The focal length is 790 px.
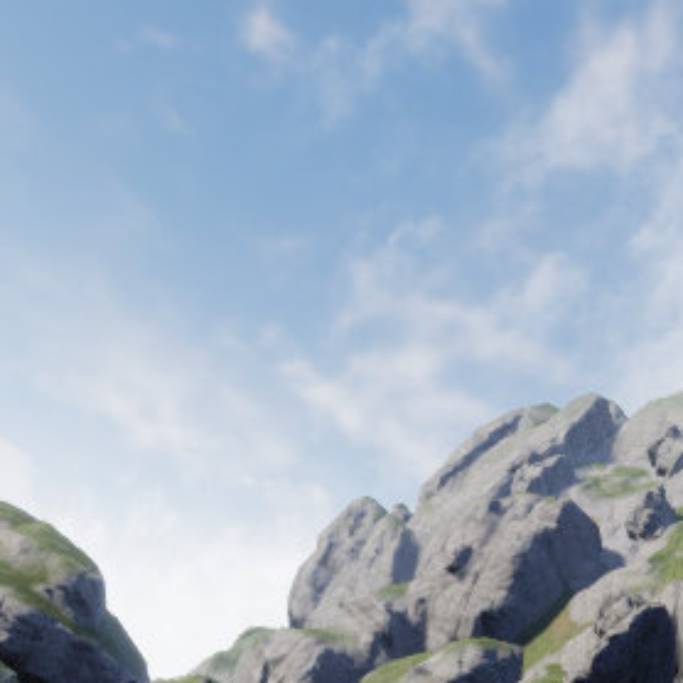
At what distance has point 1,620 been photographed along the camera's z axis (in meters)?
58.1

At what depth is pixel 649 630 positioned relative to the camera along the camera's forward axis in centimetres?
6730

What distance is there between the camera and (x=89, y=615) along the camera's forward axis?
67.0 m

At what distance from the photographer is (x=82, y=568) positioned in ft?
227

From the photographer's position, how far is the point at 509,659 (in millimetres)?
77595

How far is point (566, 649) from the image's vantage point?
2897 inches

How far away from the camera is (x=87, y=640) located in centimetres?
6327
